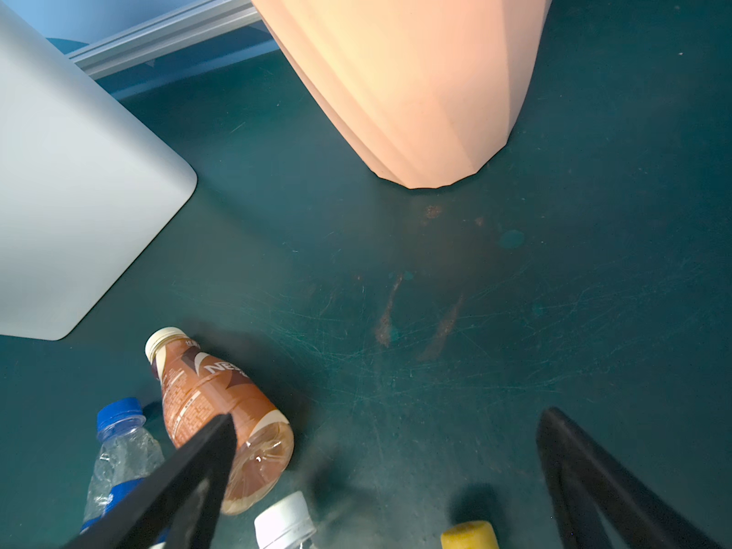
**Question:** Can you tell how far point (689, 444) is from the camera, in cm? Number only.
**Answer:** 16.9

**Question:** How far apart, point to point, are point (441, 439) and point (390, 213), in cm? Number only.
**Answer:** 17.2

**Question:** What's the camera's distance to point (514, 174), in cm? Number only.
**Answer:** 25.2

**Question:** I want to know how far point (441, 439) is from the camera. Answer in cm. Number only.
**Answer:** 21.0

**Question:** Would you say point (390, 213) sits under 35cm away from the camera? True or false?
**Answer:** true

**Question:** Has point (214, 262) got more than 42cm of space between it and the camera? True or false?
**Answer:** false

